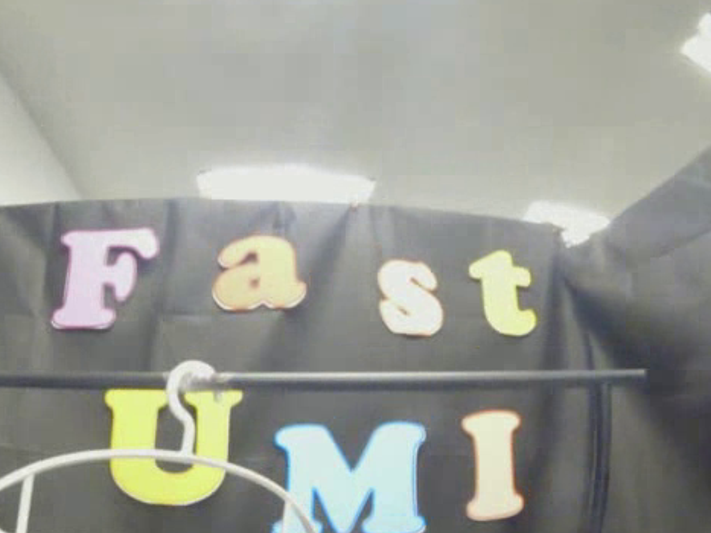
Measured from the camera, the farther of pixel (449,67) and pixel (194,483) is pixel (449,67).
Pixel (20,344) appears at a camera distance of 0.96 m.
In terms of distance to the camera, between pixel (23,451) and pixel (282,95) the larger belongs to pixel (282,95).
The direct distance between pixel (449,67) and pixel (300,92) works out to 0.79 m.
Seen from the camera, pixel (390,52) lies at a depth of 2.20 m.
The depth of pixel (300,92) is 2.43 m.
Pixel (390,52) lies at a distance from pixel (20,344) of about 2.14 m.
